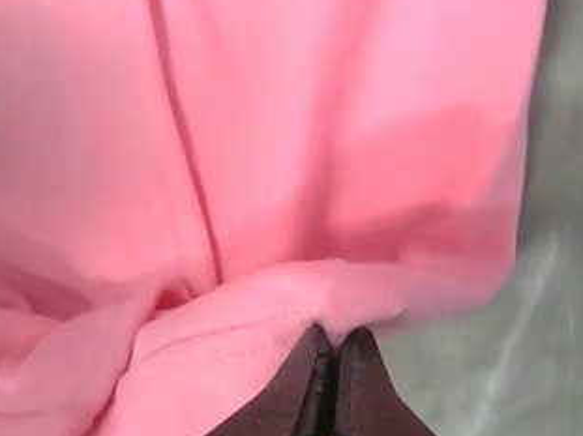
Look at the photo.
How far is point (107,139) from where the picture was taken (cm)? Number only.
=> 20.0
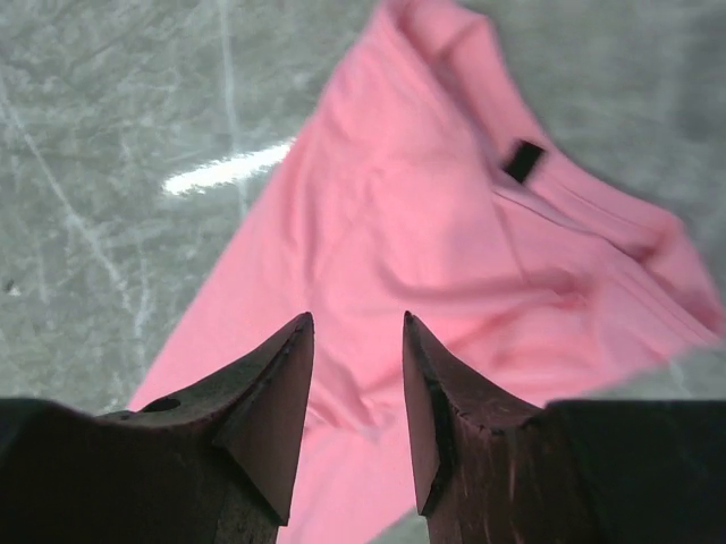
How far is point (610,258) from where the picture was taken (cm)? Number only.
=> 23.4
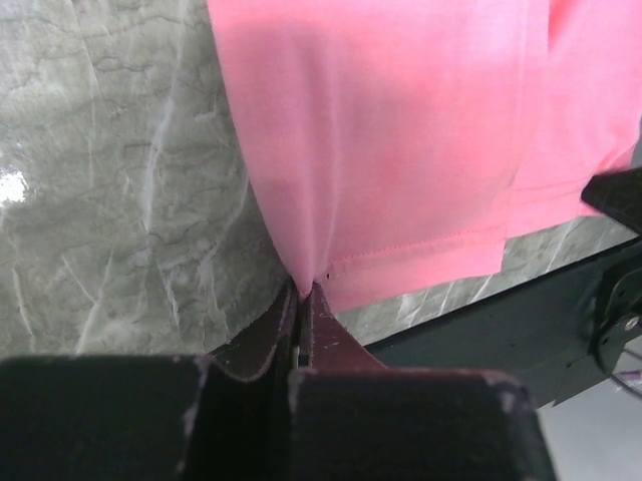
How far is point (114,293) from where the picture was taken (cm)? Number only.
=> 12.5
